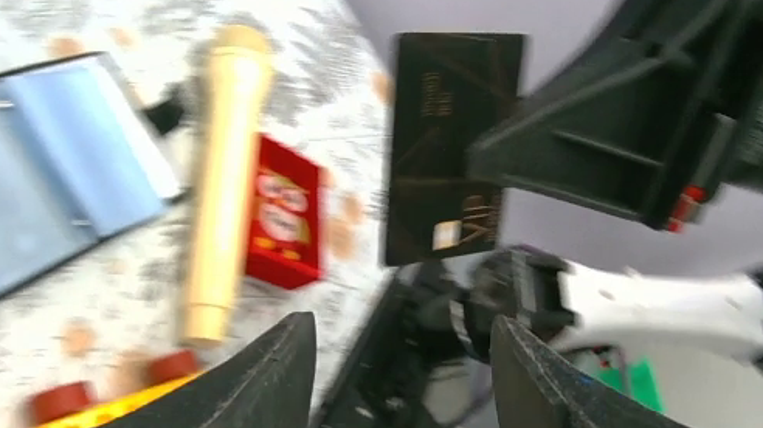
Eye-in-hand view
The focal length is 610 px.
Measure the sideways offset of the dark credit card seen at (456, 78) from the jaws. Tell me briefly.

I'd say 1.8 centimeters right.

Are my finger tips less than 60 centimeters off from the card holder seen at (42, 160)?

Yes

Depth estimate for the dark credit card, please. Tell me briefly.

It's about 21.2 centimeters away.

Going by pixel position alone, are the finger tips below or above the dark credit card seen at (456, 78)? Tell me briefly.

The finger tips appear below the dark credit card seen at (456, 78) in the shot.

